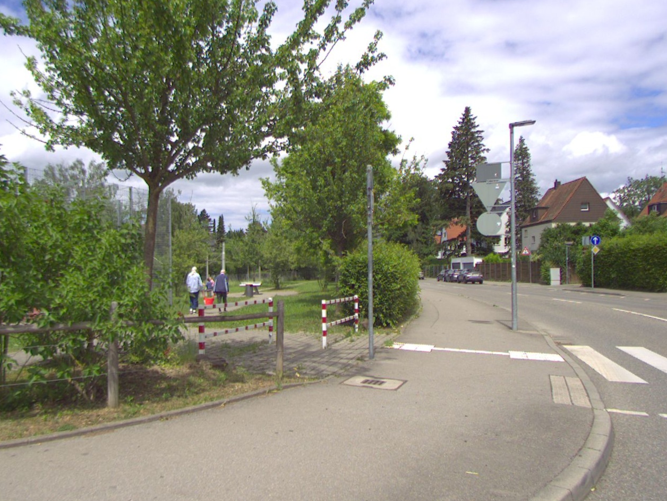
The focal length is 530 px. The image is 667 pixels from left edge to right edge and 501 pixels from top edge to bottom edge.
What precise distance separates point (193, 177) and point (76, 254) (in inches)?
156

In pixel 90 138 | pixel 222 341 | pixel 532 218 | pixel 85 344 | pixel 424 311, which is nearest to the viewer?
pixel 85 344

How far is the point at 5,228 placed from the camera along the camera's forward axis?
452 centimetres

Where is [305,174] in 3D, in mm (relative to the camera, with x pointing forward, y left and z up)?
(15102, 838, 2095)

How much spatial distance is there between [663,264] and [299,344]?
28.4 metres

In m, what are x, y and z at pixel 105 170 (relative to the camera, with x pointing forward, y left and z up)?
(8.42, 3.77, 1.28)

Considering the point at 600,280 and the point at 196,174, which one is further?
the point at 600,280

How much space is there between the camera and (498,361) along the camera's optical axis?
9191mm

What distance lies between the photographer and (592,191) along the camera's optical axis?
216 feet

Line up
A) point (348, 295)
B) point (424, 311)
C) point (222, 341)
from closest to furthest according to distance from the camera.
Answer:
point (222, 341), point (348, 295), point (424, 311)

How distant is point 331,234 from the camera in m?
15.4

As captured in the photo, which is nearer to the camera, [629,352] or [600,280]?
[629,352]

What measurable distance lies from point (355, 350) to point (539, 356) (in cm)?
325

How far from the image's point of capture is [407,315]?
16034 millimetres

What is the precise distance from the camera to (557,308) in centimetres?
2061

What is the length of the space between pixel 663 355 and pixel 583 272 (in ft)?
104

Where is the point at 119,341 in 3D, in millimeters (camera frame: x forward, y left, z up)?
(5004, 2130, -867)

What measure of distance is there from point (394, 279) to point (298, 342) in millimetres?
3969

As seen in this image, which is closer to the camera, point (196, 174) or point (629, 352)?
point (196, 174)

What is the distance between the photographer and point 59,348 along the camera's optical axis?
187 inches

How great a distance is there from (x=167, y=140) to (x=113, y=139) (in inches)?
48.8

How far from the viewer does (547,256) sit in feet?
155

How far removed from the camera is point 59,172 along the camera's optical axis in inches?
727
